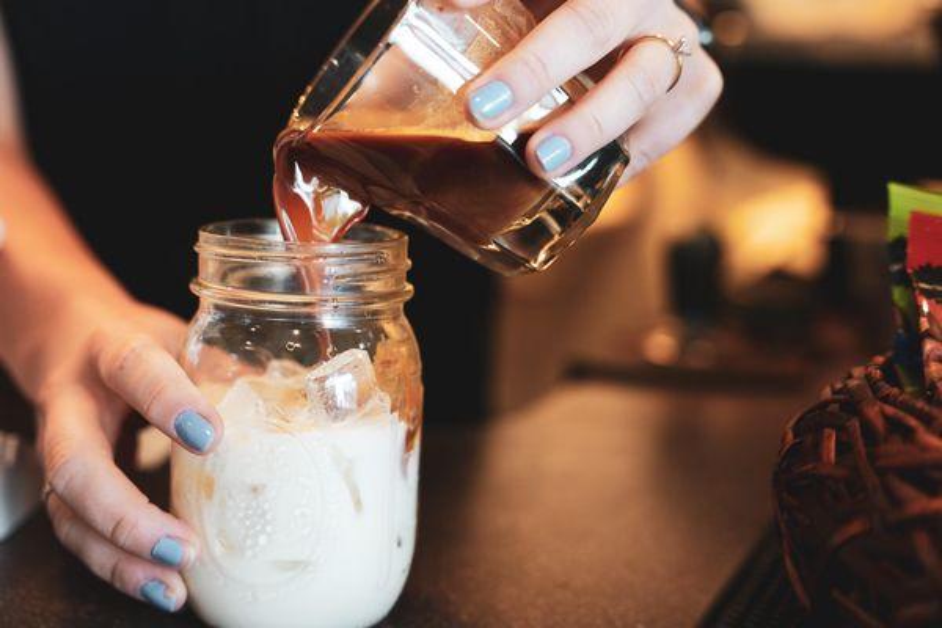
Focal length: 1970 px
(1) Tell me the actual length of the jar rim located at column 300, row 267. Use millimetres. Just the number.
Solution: 71
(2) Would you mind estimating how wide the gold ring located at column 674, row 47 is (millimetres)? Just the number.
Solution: 19
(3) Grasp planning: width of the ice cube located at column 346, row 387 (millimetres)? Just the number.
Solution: 24
